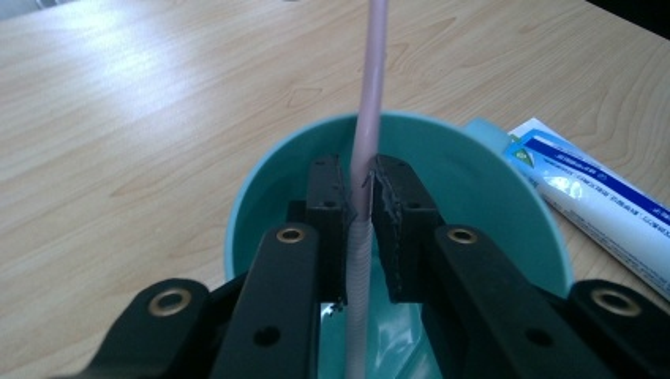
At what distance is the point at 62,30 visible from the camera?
0.890ft

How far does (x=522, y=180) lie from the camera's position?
0.328 ft

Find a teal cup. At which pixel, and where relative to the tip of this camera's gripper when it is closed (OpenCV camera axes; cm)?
[263, 196], offset (-2.4, 0.7, -1.4)

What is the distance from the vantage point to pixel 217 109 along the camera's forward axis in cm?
23.9

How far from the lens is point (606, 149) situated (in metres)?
0.250

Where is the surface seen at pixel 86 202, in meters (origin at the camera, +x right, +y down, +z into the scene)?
(-0.141, 0.007, 0.193)

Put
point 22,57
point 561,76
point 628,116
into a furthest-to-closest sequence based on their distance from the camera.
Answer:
1. point 561,76
2. point 628,116
3. point 22,57

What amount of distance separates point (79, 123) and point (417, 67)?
25.0 centimetres

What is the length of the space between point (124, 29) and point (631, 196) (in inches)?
14.83

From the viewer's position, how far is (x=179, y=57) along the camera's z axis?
265 millimetres

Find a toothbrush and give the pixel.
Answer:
(367, 103)

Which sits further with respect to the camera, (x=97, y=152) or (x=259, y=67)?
(x=259, y=67)

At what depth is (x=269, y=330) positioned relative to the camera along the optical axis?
2.04 inches

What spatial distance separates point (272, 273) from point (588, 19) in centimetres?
43.4

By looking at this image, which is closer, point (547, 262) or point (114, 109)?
point (547, 262)

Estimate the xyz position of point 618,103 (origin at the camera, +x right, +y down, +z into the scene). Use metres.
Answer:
(0.232, -0.071, 0.279)

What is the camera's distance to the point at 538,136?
0.770ft

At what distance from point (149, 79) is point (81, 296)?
157 millimetres

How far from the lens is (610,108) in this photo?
10.82 inches
